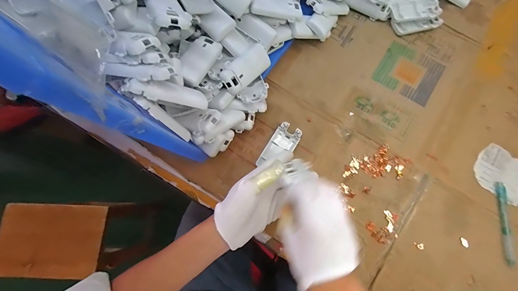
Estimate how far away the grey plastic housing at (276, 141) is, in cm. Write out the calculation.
Opposite edges: (286, 121), (258, 165)
True size parallel to the image plane ≈ 9.4 cm
Size in pixels = √((286 - 258)² + (165 - 121)²) = 52 px
Focal length ≈ 240 px
Depth = focal length × true size / size in pixels = 240 × 9.4 / 52 = 43.4 cm
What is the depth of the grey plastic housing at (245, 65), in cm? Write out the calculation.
Opposite edges: (224, 85), (266, 52)
True size parallel to the image plane ≈ 8.8 cm
Size in pixels = √((266 - 224)² + (85 - 52)²) = 53 px
Depth = focal length × true size / size in pixels = 240 × 8.8 / 53 = 39.8 cm
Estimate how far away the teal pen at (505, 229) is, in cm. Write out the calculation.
Opposite edges: (499, 182), (510, 266)
True size parallel to the image plane ≈ 14.2 cm
Size in pixels = √((510 - 499)² + (266 - 182)²) = 85 px
Depth = focal length × true size / size in pixels = 240 × 14.2 / 85 = 40.1 cm
